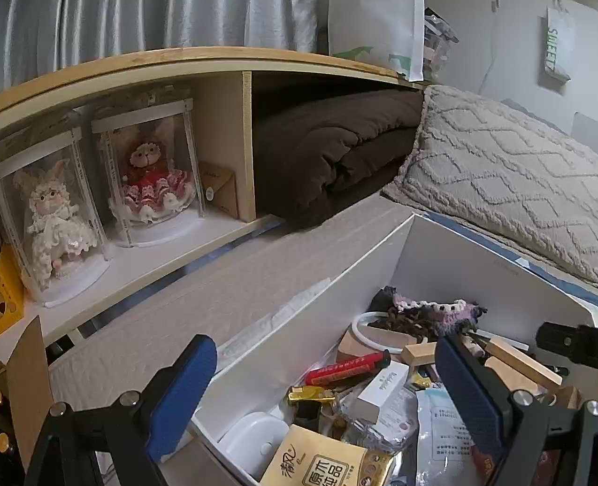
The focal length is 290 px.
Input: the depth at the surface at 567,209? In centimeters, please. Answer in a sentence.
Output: The range from the camera to the surface at 567,209 is 45.0 centimeters.
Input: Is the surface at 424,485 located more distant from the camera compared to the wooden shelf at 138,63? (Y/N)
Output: N
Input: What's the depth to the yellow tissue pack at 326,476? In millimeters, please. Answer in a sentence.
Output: Relative to the camera, the yellow tissue pack at 326,476 sits at a depth of 126 millimeters.
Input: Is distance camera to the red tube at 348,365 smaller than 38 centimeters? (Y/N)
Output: Y
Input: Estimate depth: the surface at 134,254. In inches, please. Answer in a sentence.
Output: From the lens, the surface at 134,254 is about 15.6 inches away.
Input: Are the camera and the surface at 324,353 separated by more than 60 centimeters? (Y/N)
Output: N
